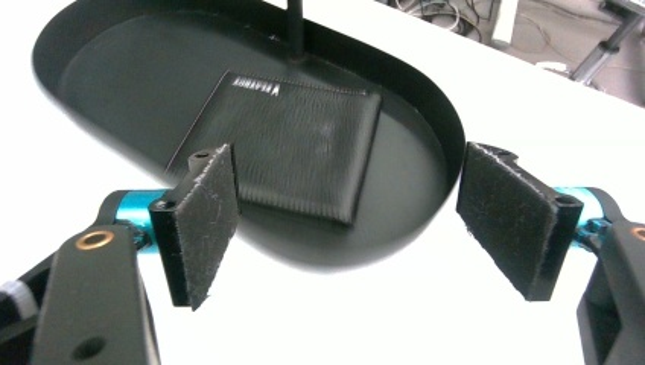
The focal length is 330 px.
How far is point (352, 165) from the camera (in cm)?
19.3
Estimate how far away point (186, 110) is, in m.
0.23
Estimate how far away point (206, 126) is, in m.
0.21
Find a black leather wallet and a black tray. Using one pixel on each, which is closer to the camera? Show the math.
Black leather wallet: pixel (298, 126), depth ≈ 20.8 cm
Black tray: pixel (133, 57), depth ≈ 25.5 cm
Depths: 20.8 < 25.5
Closer to the camera: black leather wallet
